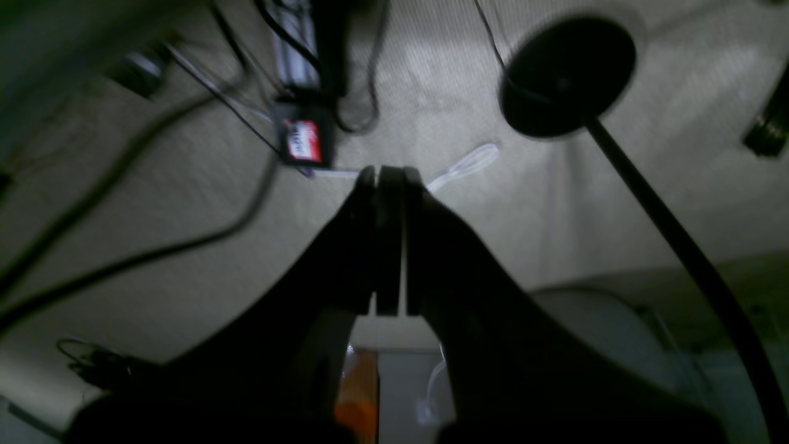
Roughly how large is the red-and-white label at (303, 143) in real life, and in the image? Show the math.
True size ≈ 6.9 cm
Edges: (301, 120), (305, 159)
Apparent size = √((305 − 301)² + (159 − 120)²) = 39 px
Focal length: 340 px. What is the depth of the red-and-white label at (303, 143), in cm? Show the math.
Distance = focal length × true size / apparent size = 340 × 6.9 / 39 = 60.2 cm
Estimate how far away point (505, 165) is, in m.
0.73
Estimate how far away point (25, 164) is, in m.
0.72
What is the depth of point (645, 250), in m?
0.95
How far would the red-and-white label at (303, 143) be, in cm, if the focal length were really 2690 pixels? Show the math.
Distance = focal length × true size / apparent size = 2690 × 6.9 / 39 = 475.9 cm
